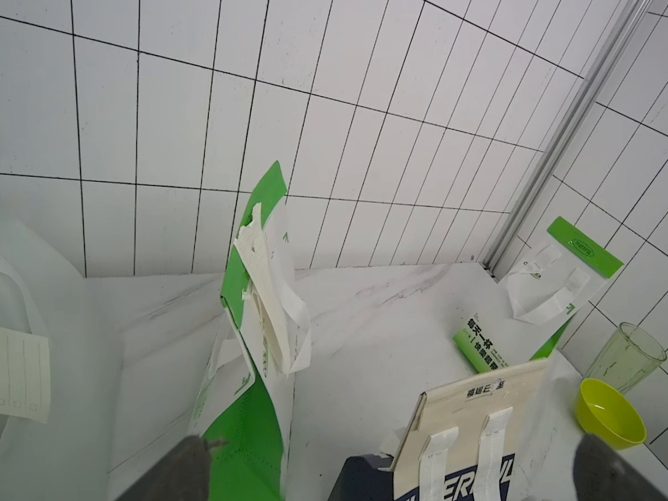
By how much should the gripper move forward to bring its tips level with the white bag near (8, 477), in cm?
7.9cm
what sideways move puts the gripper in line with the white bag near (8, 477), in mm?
228mm left
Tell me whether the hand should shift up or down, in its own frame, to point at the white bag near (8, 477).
down
